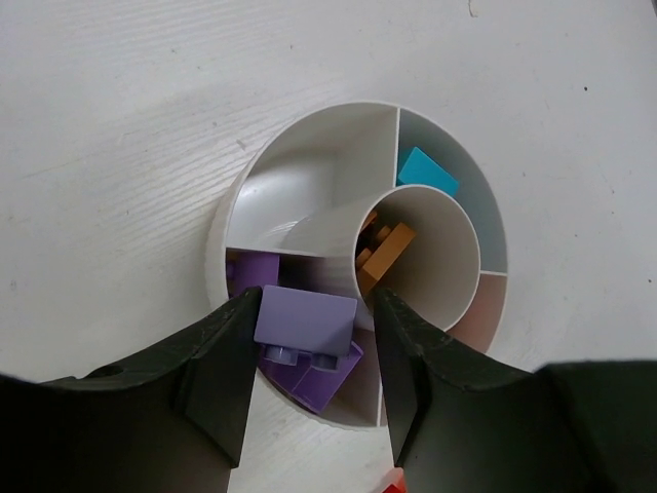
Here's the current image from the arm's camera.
Should the gripper move to the right or to the left in order to line up with the brown lego at (402, 235)?
(A) right
(B) left
-> A
left or right: which way does the brown lego at (402, 235) go to reach the purple lego at (300, 320)?
(A) right
(B) left
-> B
Image-space vertical direction of the brown lego at (402, 235) relative to the purple lego at (300, 320): up or down?
(A) down
(B) up
-> B
